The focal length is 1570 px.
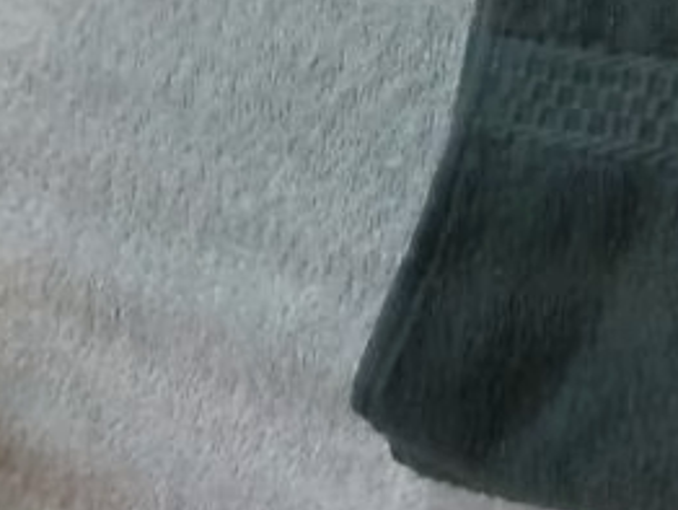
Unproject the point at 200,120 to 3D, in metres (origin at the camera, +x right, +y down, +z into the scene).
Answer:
(-0.040, -0.039, 0.457)

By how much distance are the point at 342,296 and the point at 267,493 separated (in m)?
0.054

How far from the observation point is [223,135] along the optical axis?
0.450m

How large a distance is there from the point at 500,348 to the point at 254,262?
87 millimetres

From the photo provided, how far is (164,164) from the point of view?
1.507 feet

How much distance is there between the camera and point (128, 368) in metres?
0.447

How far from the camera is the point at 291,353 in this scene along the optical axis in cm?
42.1

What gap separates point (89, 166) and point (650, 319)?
0.188 m

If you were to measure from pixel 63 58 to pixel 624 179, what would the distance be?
19.4 cm

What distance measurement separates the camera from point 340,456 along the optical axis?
1.332 ft

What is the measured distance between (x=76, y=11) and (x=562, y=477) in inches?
8.82

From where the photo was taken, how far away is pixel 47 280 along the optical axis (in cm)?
47.0

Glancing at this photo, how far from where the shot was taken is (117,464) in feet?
1.448

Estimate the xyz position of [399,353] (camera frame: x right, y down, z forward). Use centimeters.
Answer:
(1.5, 2.4, 39.1)

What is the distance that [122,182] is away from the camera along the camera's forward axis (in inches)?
18.32

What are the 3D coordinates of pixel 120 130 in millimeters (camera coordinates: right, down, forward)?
(-64, -37, 471)

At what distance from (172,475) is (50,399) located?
0.161 ft

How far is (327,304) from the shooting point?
0.419m
